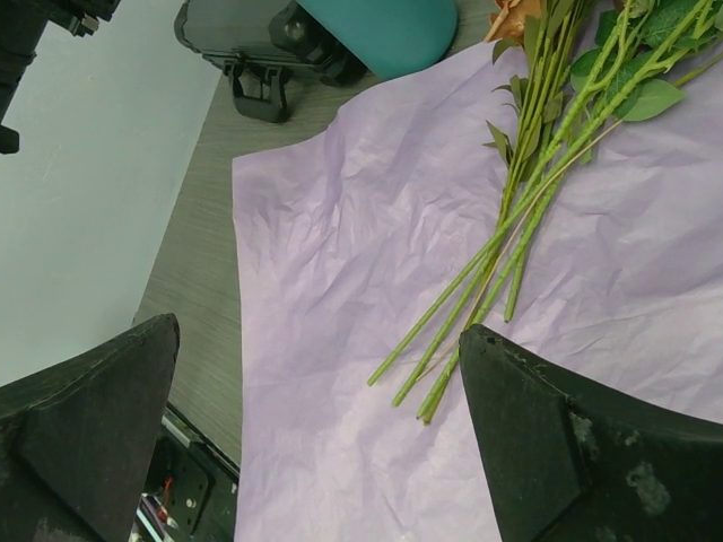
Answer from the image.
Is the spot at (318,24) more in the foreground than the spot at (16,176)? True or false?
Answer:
true
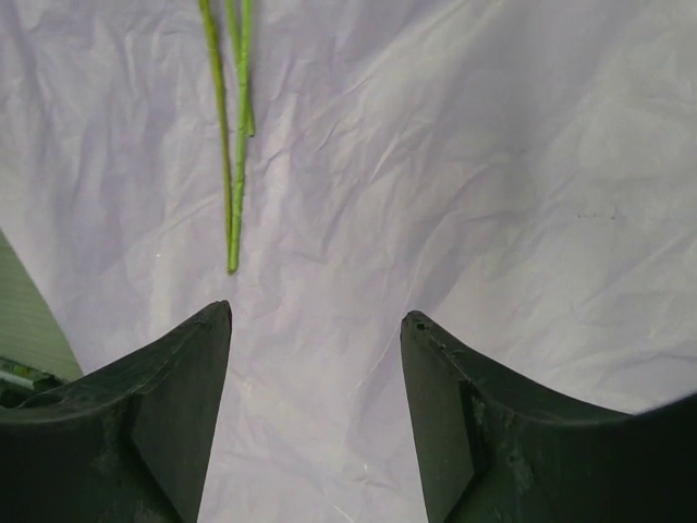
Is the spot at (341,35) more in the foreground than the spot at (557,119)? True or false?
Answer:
false
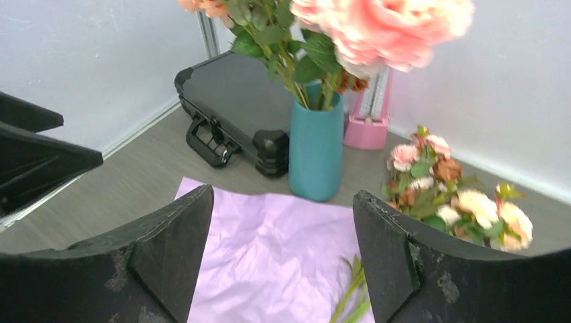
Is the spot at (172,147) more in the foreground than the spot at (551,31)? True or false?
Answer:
false
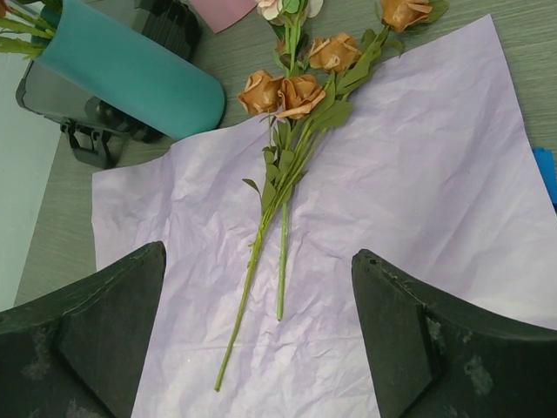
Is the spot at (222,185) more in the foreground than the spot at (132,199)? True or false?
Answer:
true
